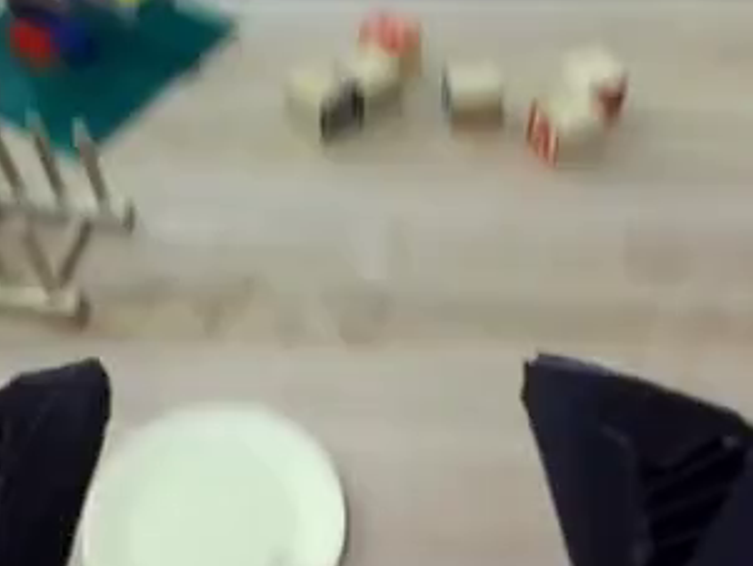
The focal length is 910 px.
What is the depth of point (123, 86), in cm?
58.2
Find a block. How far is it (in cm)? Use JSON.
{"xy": [325, 93], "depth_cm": 52.8}
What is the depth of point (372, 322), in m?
0.466
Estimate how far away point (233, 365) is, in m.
0.455
